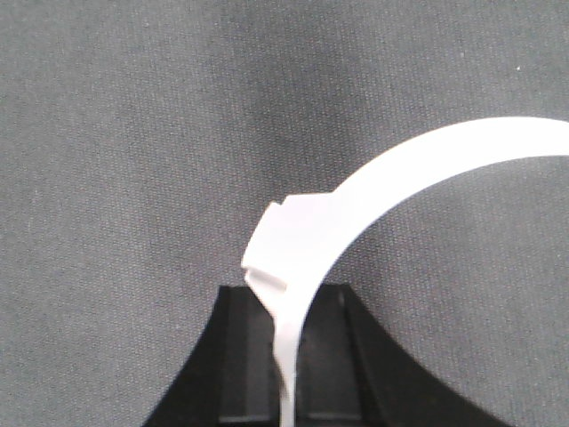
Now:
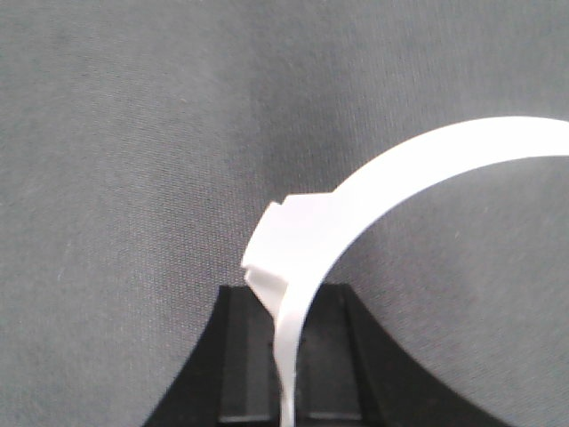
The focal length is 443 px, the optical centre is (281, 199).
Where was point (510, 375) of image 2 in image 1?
[510, 303]
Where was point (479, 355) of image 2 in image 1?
[477, 284]
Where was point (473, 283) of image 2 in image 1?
[471, 210]
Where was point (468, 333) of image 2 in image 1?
[465, 262]
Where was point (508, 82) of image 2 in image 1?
out of view
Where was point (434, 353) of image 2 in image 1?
[430, 284]
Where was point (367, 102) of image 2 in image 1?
[353, 15]
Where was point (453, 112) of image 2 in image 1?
[450, 21]
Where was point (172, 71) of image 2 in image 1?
out of view
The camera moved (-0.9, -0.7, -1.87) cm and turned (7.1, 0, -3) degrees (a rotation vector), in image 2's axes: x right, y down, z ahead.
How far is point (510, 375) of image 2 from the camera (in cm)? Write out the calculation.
Match in image 1: (510, 303)
Lens distortion: small
With the camera's turn undone = (510, 303) rotated by (-7.1, 0, 3) degrees = (512, 376)
Disparity in x = 512 - 510 = 2 px, too small to triangulate
Estimated depth ~ 23.0 cm
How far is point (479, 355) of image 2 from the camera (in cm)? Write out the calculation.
Match in image 1: (477, 284)
Lens distortion: small
With the camera's turn undone = (477, 284) rotated by (-7.1, 0, 3) degrees = (477, 353)
Disparity in x = 477 - 479 = -2 px, too small to triangulate
Estimated depth ~ 23.4 cm
